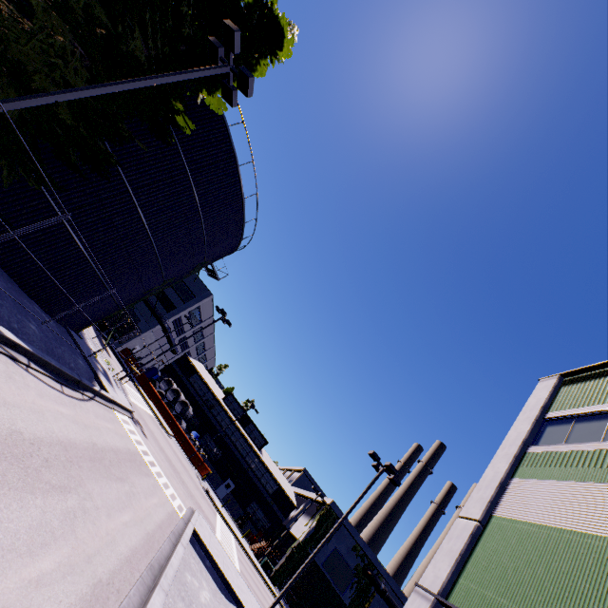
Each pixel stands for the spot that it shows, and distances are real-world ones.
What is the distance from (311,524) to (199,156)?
137 ft

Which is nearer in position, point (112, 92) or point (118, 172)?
point (112, 92)

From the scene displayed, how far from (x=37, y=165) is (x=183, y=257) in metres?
11.1

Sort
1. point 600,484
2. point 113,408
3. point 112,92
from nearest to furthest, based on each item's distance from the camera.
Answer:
point 600,484 → point 112,92 → point 113,408

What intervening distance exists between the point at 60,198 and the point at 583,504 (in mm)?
20839

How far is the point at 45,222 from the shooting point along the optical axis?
9.91 metres

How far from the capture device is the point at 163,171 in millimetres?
15430

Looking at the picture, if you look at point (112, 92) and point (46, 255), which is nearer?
point (112, 92)

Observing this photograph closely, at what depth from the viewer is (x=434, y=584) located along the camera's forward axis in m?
8.66

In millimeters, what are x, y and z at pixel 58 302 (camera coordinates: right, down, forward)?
(-12471, -72, 15438)

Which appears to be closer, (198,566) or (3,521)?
(3,521)

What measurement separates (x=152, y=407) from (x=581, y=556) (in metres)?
38.3

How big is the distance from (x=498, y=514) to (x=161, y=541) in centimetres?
1089

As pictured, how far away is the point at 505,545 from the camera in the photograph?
833 centimetres

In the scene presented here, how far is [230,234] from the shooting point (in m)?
21.1

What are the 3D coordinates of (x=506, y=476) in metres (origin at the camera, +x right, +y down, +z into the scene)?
(6.89, 5.85, 10.32)

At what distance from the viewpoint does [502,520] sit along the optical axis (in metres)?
9.13

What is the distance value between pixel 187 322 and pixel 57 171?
112 ft

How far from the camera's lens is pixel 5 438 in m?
5.76

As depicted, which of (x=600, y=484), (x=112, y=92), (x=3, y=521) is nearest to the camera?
(x=3, y=521)

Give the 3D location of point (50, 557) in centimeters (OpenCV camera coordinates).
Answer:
(-406, 406, 487)

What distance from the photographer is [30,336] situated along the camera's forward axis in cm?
1107

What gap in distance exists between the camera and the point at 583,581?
6.34 metres
